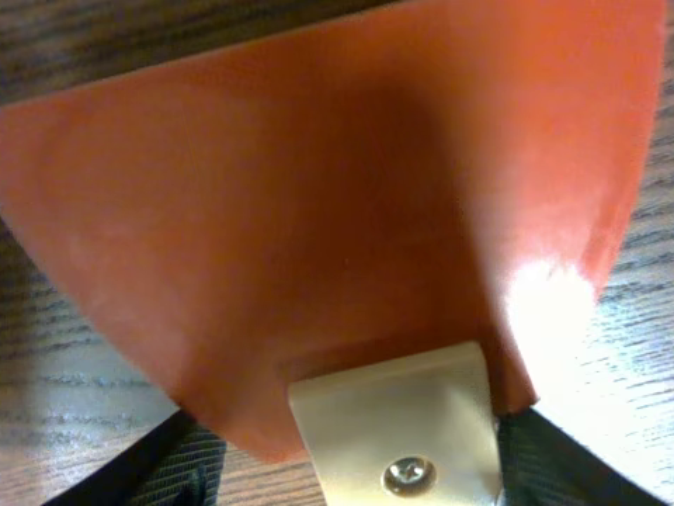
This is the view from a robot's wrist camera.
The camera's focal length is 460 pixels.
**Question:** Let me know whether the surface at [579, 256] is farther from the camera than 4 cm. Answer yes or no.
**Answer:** yes

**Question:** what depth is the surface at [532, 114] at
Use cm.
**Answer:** 6.5 cm or so.

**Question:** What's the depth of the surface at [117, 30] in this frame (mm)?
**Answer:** Estimated at 71 mm.

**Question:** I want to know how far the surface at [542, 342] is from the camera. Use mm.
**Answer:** Around 80 mm.

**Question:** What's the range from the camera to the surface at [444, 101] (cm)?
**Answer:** Estimated at 6.4 cm.

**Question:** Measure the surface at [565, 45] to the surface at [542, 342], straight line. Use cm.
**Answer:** Around 4.9 cm, point to point.

